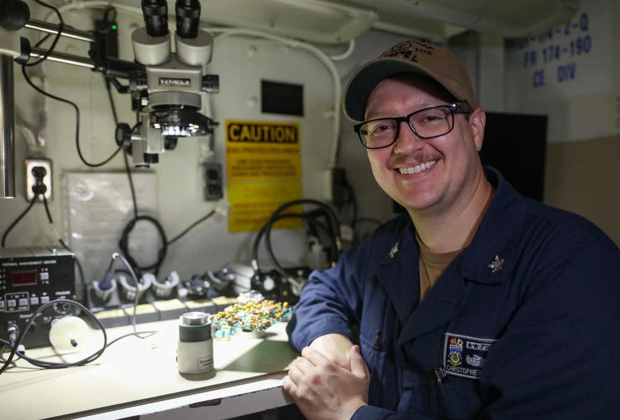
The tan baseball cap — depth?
100.6 cm
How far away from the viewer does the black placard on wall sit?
161.5 cm
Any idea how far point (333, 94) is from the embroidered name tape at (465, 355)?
95.2 cm
